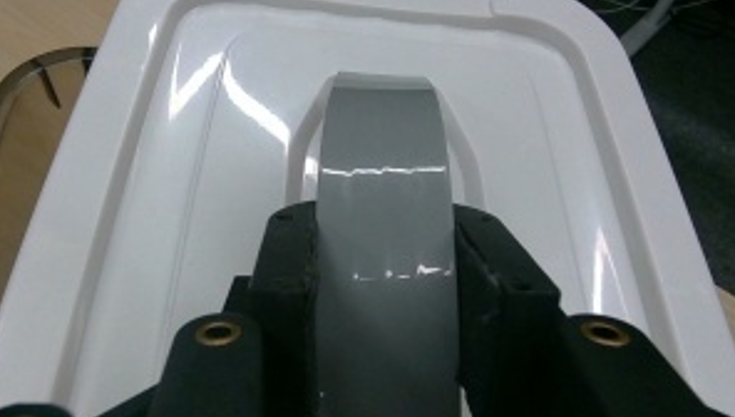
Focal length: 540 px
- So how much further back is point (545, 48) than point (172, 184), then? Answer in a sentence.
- The distance from the camera to point (545, 48) exceeds that to point (172, 184) by 5.3 centimeters.
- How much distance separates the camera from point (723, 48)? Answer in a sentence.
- The depth of point (723, 48) is 183.5 centimeters.
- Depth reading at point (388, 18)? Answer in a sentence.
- The camera's distance to point (388, 18) comes out to 18.9 centimeters.
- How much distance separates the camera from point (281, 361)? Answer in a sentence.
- Measured from the camera, point (281, 361) is 7.2 centimeters away.
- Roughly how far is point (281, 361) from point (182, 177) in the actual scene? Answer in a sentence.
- The 3D distance between point (281, 361) and point (182, 177) comes to 8.4 centimeters.
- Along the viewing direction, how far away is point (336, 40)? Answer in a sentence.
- The camera's distance to point (336, 40) comes out to 18.0 centimeters.
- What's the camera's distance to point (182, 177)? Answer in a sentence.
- The range from the camera to point (182, 177) is 14.2 centimeters.
